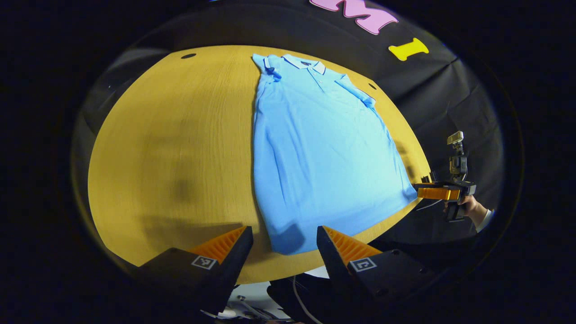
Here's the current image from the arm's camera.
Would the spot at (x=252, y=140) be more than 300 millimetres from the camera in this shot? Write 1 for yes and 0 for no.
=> 0
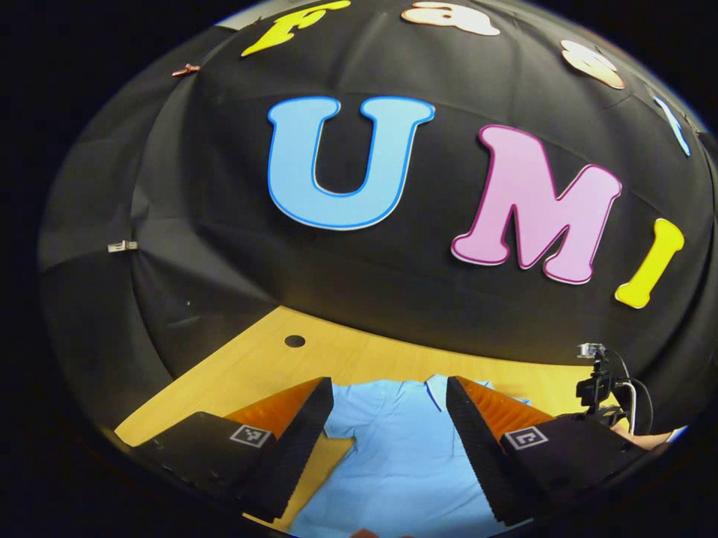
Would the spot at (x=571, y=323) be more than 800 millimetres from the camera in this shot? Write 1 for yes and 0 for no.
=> 0
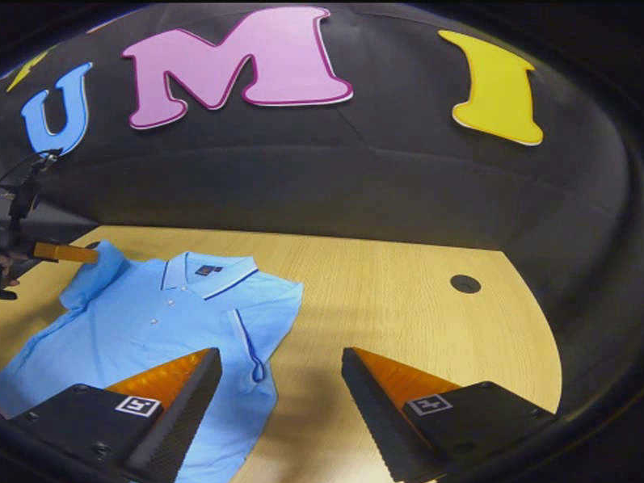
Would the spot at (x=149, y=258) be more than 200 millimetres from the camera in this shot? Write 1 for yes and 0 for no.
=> 1
